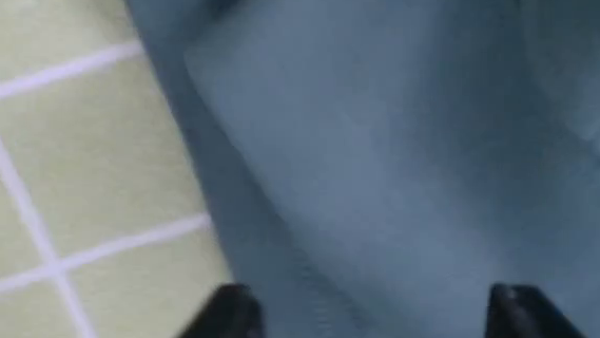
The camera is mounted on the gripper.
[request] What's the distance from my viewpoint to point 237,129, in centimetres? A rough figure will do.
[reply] About 18 centimetres.
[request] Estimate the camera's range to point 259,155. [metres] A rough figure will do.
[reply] About 0.18 metres.
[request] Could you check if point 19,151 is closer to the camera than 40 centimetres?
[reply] Yes.
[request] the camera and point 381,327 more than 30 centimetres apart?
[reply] No.
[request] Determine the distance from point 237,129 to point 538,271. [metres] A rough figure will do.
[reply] About 0.07 metres.
